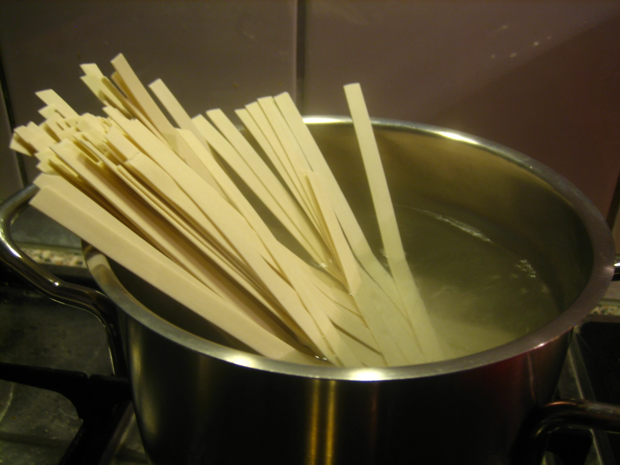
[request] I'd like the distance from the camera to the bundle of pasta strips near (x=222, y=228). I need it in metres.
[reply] 0.321 metres
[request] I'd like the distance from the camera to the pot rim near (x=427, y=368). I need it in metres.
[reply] 0.260 metres
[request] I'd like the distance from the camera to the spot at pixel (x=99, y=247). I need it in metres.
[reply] 0.300 metres
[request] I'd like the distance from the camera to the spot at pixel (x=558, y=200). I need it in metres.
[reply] 0.378 metres
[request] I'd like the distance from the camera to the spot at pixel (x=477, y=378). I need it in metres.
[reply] 0.265 metres
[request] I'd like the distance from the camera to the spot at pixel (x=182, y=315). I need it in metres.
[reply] 0.359 metres
